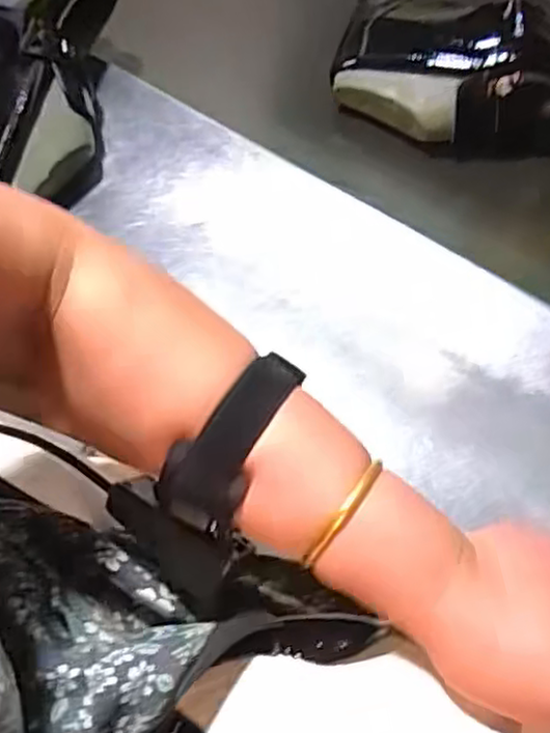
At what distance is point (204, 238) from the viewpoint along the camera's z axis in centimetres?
59.8

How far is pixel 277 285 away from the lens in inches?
22.67

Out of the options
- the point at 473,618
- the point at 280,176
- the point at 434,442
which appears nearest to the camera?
the point at 473,618

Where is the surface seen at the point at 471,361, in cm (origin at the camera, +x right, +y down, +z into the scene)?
(14.9, -0.3, 53.8)

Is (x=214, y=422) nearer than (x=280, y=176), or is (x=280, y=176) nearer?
(x=214, y=422)

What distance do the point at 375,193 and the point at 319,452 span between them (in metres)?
0.443

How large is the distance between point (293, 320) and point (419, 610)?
0.315 meters

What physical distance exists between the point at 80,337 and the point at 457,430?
32.4cm

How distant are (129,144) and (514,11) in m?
0.353

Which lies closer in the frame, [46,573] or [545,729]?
[545,729]

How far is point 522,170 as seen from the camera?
0.667 metres

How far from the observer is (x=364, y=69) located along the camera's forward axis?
668 millimetres

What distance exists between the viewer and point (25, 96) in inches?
22.92

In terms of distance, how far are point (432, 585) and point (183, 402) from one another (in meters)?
0.124

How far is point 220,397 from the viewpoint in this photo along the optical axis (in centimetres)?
30.3

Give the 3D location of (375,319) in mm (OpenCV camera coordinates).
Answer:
(79, -36, 558)

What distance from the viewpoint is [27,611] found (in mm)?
321

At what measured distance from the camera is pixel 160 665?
0.317 m

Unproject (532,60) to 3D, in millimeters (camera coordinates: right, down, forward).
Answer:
(242, -286, 671)

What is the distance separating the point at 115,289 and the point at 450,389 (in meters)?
0.309

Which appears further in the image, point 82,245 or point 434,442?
point 434,442

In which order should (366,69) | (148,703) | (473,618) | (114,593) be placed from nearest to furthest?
(473,618) → (148,703) → (114,593) → (366,69)

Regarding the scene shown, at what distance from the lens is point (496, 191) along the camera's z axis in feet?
2.208
